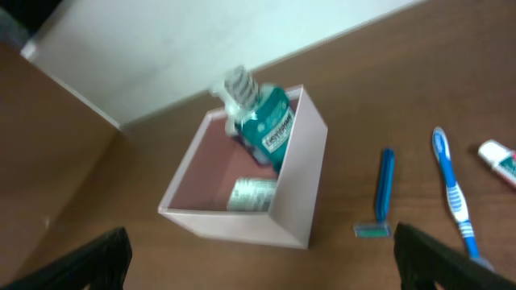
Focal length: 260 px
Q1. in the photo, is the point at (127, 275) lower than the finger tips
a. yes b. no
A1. a

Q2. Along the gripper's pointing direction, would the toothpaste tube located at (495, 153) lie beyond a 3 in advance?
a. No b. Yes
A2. b

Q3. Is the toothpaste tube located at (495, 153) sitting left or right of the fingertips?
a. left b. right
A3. b

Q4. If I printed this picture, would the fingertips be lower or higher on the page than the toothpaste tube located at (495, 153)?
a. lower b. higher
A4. a

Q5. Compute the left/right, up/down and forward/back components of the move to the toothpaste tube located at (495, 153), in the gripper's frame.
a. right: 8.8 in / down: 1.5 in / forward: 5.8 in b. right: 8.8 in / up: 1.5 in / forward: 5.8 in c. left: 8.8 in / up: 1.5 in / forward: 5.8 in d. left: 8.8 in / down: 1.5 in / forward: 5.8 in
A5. a

